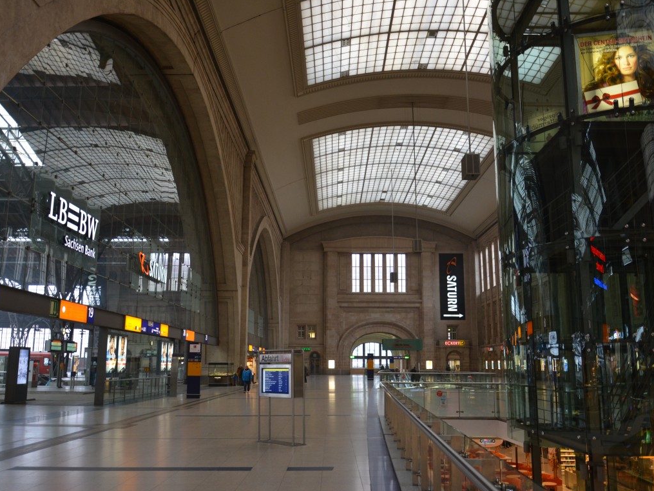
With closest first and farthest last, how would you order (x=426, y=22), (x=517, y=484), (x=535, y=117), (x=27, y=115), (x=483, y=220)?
(x=517, y=484) < (x=535, y=117) < (x=27, y=115) < (x=426, y=22) < (x=483, y=220)

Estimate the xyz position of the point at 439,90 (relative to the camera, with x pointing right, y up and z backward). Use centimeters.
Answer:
(609, 844, -3383)

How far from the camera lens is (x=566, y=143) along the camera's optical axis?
8.75 meters

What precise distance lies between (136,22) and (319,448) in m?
13.0

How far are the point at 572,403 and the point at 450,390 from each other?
12.4 metres

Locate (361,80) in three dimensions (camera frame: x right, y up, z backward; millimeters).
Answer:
(1799, 8523, -32194)

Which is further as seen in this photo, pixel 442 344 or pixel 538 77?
pixel 442 344

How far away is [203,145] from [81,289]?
35.8ft

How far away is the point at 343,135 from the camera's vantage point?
4181cm

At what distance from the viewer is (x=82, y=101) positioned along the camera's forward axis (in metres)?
17.0

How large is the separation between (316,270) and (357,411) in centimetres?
4199

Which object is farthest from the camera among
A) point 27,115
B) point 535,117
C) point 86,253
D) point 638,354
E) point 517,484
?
point 86,253

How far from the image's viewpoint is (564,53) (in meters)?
9.08

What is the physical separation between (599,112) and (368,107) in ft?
88.4

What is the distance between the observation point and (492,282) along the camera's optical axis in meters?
53.2

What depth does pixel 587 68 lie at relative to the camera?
348 inches

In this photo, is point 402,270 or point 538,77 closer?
point 538,77

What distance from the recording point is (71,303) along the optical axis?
15.4 meters

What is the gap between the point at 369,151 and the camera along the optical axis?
154ft

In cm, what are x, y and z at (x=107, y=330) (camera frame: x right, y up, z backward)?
(-671, -258, -1879)

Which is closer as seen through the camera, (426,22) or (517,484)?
(517,484)

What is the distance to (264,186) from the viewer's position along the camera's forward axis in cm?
4100

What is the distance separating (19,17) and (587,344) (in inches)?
375
